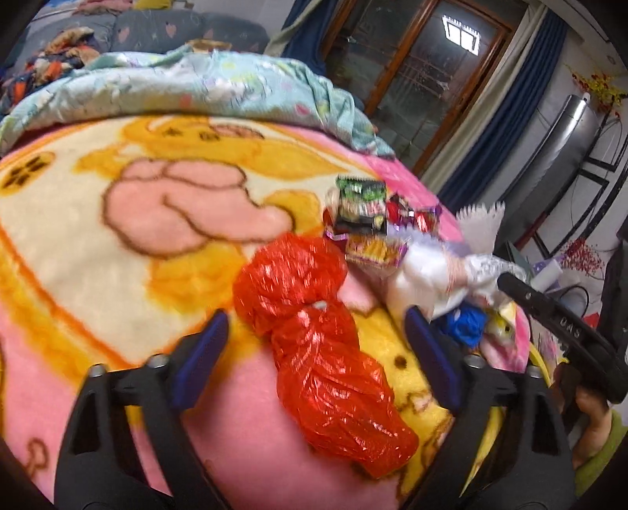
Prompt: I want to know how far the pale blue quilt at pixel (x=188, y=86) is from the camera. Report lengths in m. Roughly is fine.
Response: 0.27 meters

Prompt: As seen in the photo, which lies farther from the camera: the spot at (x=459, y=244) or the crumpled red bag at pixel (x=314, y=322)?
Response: The spot at (x=459, y=244)

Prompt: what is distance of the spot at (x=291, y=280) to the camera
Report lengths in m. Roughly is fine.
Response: 0.12 meters

